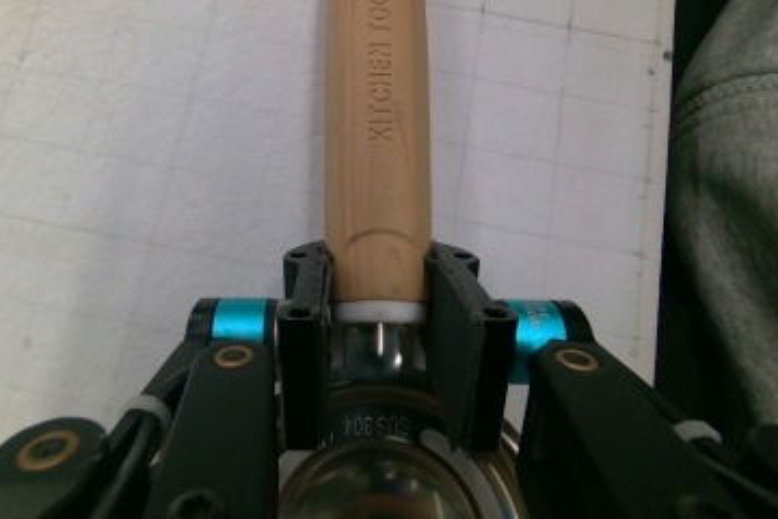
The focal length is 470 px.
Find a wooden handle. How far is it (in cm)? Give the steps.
Location: (374, 130)
Edges: (325, 152), (428, 152)
Size in the image = 428 - 325 = 103 px
Actual size: about 2.0 cm
Depth = focal length * actual size / size in the image = 470 * 2.0 / 103 = 9.1 cm
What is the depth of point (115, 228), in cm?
11.4
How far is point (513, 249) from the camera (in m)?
0.114
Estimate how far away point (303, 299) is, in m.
0.072
